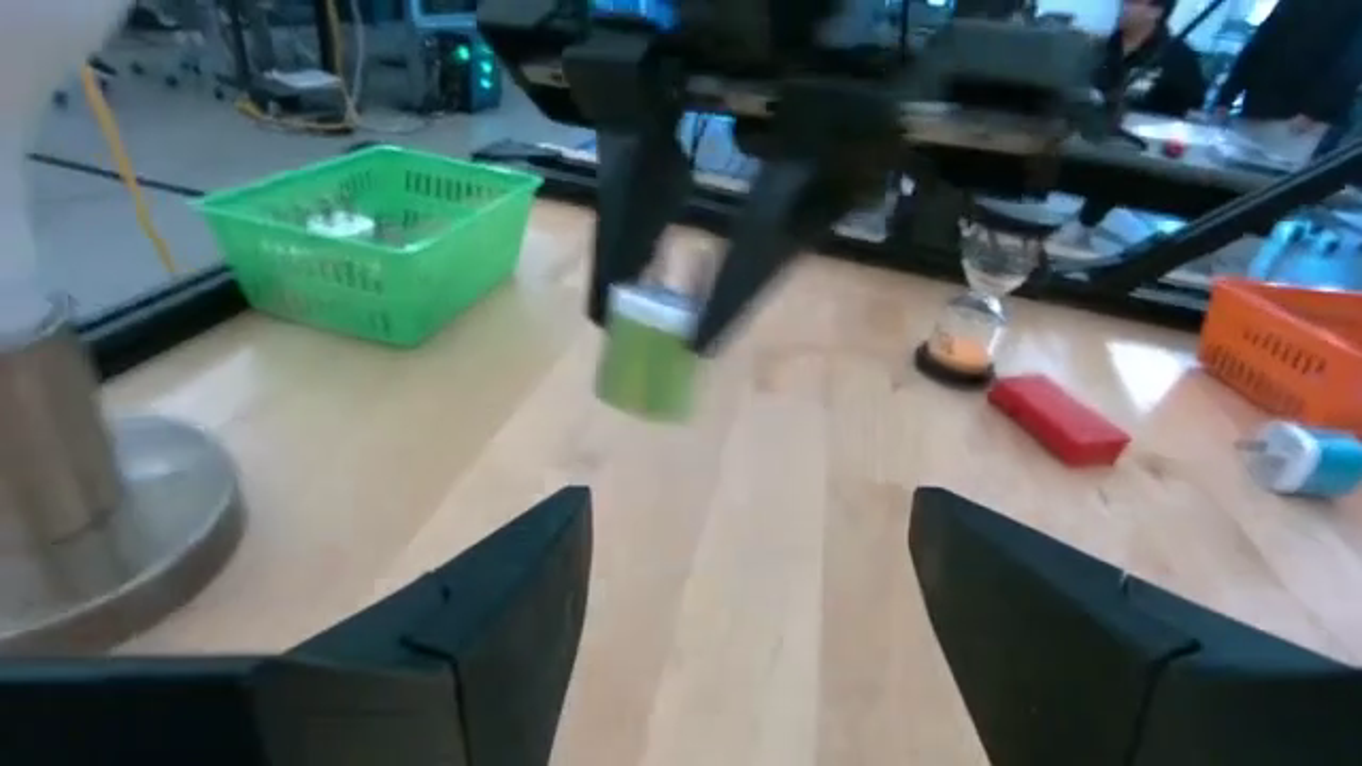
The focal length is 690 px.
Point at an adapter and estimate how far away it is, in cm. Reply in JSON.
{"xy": [643, 352], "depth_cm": 20.5}
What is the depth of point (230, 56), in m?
3.451
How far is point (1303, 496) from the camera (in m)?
0.336
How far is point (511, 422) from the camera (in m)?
0.300
